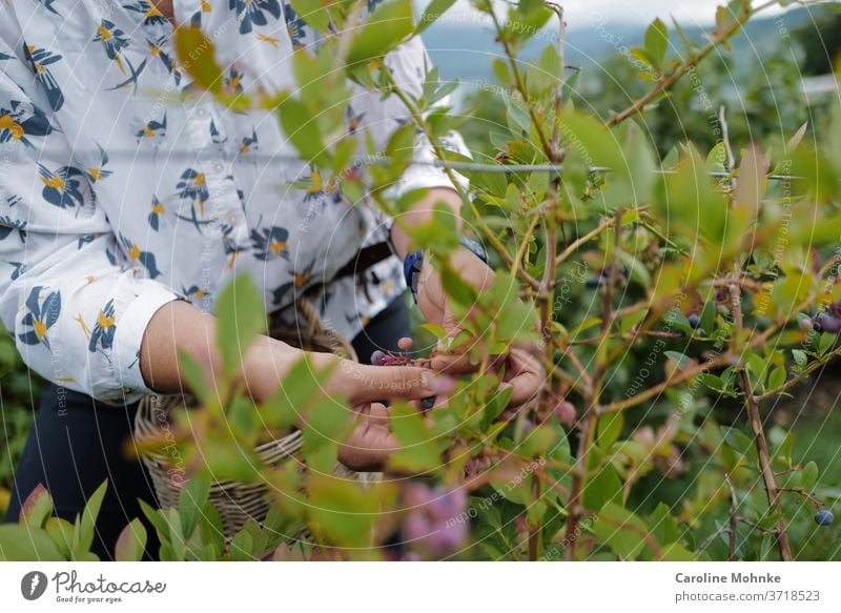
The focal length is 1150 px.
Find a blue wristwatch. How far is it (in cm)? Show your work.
Position in the image: (418, 263)
Edge pixels: (403, 274), (480, 245)
Apparent size = sqrt((480 - 403)**2 + (274 - 245)**2) = 82 px
Real size ~ 7.1 cm
Distance = focal length * real size / apparent size = 1150 * 7.1 / 82 = 99.6 cm
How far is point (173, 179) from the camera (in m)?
1.120
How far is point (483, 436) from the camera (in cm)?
76.3
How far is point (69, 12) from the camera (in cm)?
102.8
